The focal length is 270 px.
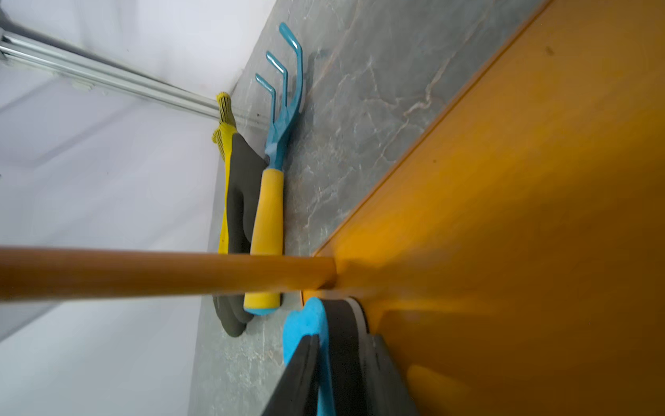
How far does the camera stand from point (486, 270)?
75 mm

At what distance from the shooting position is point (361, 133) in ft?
0.463

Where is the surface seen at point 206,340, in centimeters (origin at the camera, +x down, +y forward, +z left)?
(18.7, 41.7, 19.2)

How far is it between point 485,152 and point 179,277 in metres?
0.104

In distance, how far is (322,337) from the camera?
9.1 cm

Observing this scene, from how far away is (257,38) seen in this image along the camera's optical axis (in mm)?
420

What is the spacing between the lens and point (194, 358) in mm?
478

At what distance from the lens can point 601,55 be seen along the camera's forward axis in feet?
0.200

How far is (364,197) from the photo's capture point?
5.12 inches

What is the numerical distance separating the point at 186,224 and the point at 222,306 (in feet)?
1.084

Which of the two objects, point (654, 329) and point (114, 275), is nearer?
point (654, 329)

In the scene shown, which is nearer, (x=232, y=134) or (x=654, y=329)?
(x=654, y=329)

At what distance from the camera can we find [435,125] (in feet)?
0.327

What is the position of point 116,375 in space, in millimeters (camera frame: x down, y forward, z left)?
(251, 446, 347)

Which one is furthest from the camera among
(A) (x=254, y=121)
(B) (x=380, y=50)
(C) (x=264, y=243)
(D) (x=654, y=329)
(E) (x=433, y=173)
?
(A) (x=254, y=121)

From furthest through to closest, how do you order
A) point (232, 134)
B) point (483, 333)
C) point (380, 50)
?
point (232, 134) → point (380, 50) → point (483, 333)

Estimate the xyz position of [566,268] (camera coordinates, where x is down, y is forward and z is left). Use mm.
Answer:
(13, 60, -54)

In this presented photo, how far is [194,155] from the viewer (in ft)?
1.840

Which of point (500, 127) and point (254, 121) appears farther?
point (254, 121)

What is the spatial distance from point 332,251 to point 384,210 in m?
0.043

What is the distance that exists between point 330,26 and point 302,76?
0.132 feet

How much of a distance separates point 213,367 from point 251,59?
0.409 meters

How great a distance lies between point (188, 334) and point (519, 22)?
0.583 m
